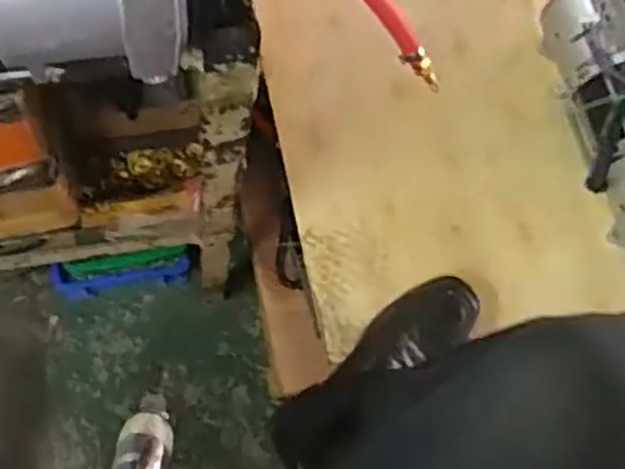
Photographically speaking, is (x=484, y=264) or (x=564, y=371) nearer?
(x=564, y=371)

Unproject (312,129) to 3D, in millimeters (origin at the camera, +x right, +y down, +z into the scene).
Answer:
(-3, -120, 883)

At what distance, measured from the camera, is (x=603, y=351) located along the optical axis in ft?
1.27

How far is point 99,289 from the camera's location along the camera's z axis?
1139mm

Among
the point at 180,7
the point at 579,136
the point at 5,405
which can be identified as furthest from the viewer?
the point at 5,405

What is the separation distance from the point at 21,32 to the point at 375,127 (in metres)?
0.57

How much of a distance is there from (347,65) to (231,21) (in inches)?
17.04

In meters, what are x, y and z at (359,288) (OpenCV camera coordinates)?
(0.050, 0.062, 0.871)

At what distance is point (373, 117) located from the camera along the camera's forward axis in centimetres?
90.4

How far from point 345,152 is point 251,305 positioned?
14.17 inches

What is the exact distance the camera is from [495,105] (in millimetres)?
924

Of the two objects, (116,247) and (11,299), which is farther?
(11,299)

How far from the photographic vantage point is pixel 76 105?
803mm

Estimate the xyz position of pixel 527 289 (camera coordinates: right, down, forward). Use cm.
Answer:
(24.2, 6.4, 90.8)

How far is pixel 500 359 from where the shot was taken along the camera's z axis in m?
0.42

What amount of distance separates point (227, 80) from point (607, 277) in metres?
0.57

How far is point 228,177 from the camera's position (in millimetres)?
698

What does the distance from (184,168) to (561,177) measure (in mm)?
437

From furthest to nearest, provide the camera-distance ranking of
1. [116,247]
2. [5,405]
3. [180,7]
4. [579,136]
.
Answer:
[5,405], [579,136], [116,247], [180,7]

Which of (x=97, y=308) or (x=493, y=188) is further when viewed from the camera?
(x=97, y=308)

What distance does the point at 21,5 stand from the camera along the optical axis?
0.37 m

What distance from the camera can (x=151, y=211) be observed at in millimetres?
852

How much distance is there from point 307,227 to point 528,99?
0.30 meters
